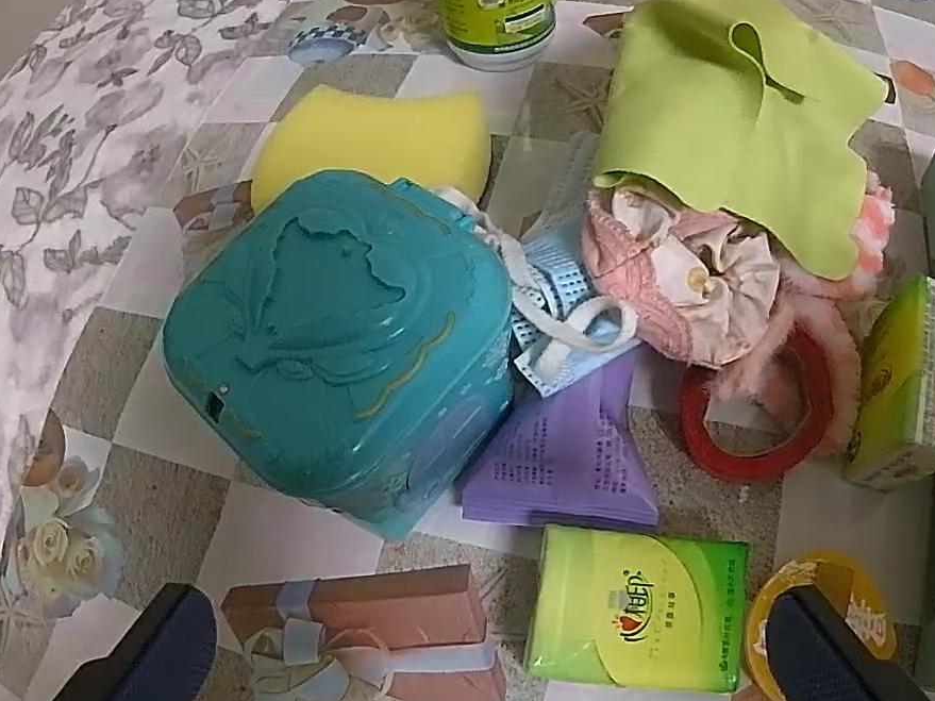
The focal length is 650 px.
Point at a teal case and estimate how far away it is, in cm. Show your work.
Location: (338, 341)
Opposite edges: (248, 467), (463, 215)
Apparent span = √((463 − 248)² + (467 − 215)²) = 331 px
True span ≈ 7.9 cm
Depth = focal length × true span / apparent span = 650 × 7.9 / 331 = 15.5 cm
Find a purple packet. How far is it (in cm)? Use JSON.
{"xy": [563, 462], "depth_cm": 18.8}
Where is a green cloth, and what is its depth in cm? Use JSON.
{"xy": [734, 106], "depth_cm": 15.4}
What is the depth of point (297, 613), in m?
0.203
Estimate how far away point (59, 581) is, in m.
0.221
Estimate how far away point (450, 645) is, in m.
0.195
